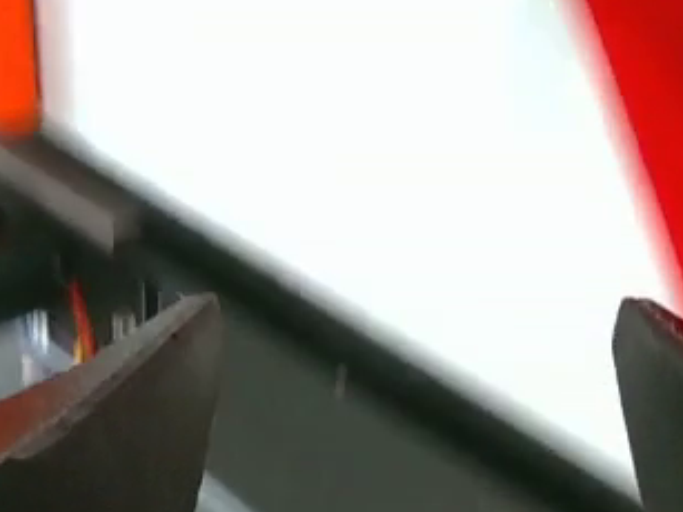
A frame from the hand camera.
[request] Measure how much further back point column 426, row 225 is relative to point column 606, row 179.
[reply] By about 58 mm.
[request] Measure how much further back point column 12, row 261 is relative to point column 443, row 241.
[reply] By about 167 mm.
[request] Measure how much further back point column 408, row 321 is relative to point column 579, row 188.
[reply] By about 72 mm.
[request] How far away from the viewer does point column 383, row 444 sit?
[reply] It's about 355 mm away.
